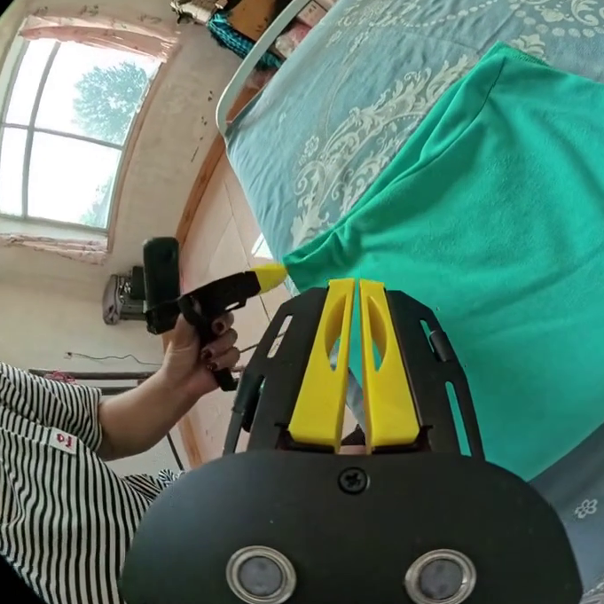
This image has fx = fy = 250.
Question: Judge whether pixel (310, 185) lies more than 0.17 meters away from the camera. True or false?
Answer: true

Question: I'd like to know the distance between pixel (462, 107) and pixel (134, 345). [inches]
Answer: Around 155.4 inches, point to point.

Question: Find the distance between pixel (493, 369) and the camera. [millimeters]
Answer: Roughly 148 millimeters.

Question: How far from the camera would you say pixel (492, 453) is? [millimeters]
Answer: 140 millimeters from the camera.

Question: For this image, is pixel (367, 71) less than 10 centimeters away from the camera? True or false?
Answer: false

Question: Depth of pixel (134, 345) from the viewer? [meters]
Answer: It's about 3.100 meters away.

